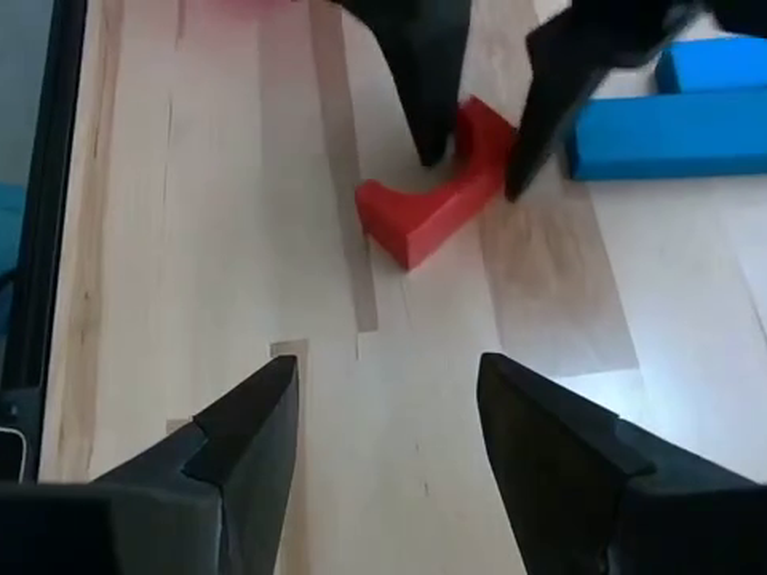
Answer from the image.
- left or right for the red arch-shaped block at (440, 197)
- right
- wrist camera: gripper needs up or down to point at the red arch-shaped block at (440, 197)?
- up
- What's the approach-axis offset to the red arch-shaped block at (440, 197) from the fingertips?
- around 8.8 centimeters
